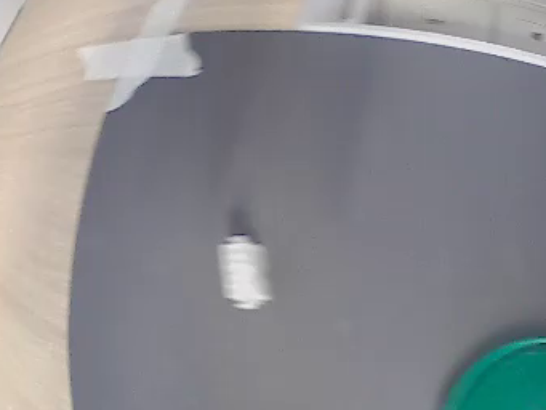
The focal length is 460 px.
(1) Give me the range from the camera to the spot at column 224, row 220.
Solution: 0.214 m.
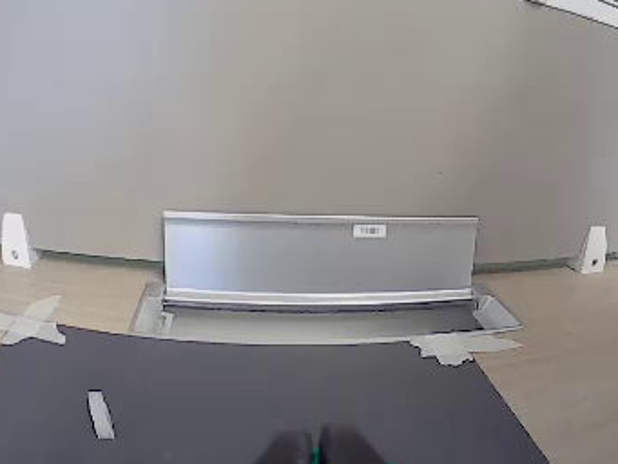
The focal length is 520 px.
(2) Give me the range from the camera to the spot at column 111, row 191.
Solution: 0.476 m.
